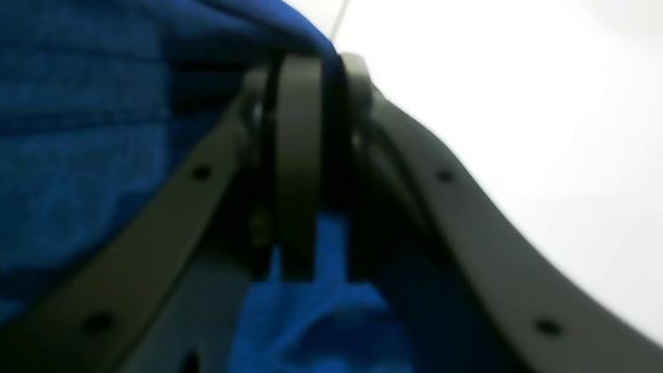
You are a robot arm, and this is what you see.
In three-dimensional space, how far apart are the spot at pixel [509, 278] and the spot at pixel [136, 281]? Tell me briefly. -> roughly 4.4 cm
Going by depth from the camera, is the spot at pixel [122, 94] the nearer one relative to the spot at pixel [136, 281]? -> No.
What's the depth to the spot at pixel [393, 36]? Tell me briefly. -> Somewhere near 16.3 cm.
I want to know how far the spot at pixel [292, 154] is from the spot at pixel [48, 202]. Answer in a sentence. -> The distance is about 7.9 cm.
What distance is there between the spot at pixel [393, 36] and the spot at pixel [384, 57]? Tell me briefly. -> Roughly 0.7 cm in a straight line.
Tell me the distance from the viewpoint to the spot at pixel [509, 278]. Tell me briefly. -> Roughly 6.4 cm from the viewpoint.
